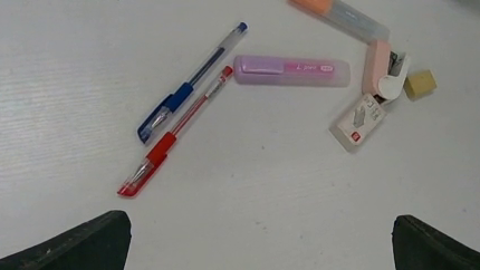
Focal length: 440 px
Suppose an object were set at the exact midpoint of the tan block seen at column 419, row 84 and the blue pen seen at column 192, row 84. Would it show up right of the tan block seen at column 419, row 84 in the image? Format: JSON
Answer:
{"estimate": "no"}
Were the orange marker seen at column 337, row 8 exchanged with an item placed at the very middle of the picture, in which direction, right or left, would the orange marker seen at column 337, row 8 be carried? Format: JSON
Answer:
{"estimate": "left"}
If the picture were gradually cropped from its right side, which of the tan block seen at column 419, row 84 or the red pen seen at column 175, row 134 would survive longer? Format: JSON
Answer:
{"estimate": "the red pen"}
Pulling a string tight with the red pen seen at column 175, row 134 as the anchor and the white block seen at column 361, row 123 as the far end, which way does it stretch in the image, left or right? Format: JSON
Answer:
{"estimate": "right"}
With x set to the white block seen at column 361, row 123's center column, would img[:, :x] contain the blue pen seen at column 192, row 84's center? Format: JSON
Answer:
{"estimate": "yes"}
